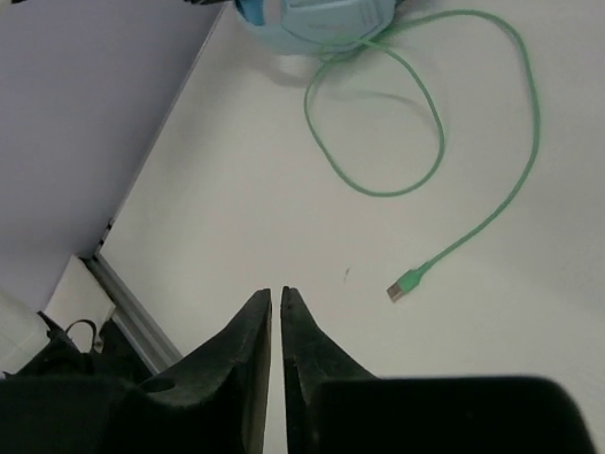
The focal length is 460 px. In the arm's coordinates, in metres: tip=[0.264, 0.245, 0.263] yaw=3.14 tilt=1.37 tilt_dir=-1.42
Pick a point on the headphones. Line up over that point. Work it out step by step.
Headphones: at (326, 6)
Spot straight below the gripper: (490, 377)
Gap right in the picture: about -0.053 m
Gap up in the picture: about 0.318 m
Picture right, in the arm's axes = (cos(yaw), sin(yaw)) = (cos(3.14), sin(3.14)) = (-1.000, 0.002)
Picture up, in the arm's axes = (-sin(yaw), cos(yaw)) = (-0.002, -1.000)
Move = gap right * picture right + gap up * picture up = -0.053 * (-1.000, 0.002) + 0.318 * (-0.002, -1.000) = (0.052, -0.318) m
Target = tip + move = (0.264, 0.245) + (0.052, -0.318) = (0.316, -0.073) m
Length of the move = sqrt(0.052^2 + (-0.318)^2) = 0.322 m
Already lined up (within 0.02 m)? 0.322 >= 0.02, so no
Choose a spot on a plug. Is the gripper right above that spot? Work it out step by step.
Plug: at (408, 281)
Spot straight below the gripper: (490, 377)
Gap right in the picture: about -0.049 m
Gap up in the picture: about 0.081 m
Picture right, in the arm's axes = (cos(yaw), sin(yaw)) = (cos(3.14), sin(3.14)) = (-1.000, 0.002)
Picture up, in the arm's axes = (-sin(yaw), cos(yaw)) = (-0.002, -1.000)
Move = gap right * picture right + gap up * picture up = -0.049 * (-1.000, 0.002) + 0.081 * (-0.002, -1.000) = (0.049, -0.081) m
Target = tip + move = (0.264, 0.245) + (0.049, -0.081) = (0.313, 0.164) m
Length of the move = sqrt(0.049^2 + (-0.081)^2) = 0.095 m
Lined up (within 0.02 m)? 0.095 >= 0.02, so no
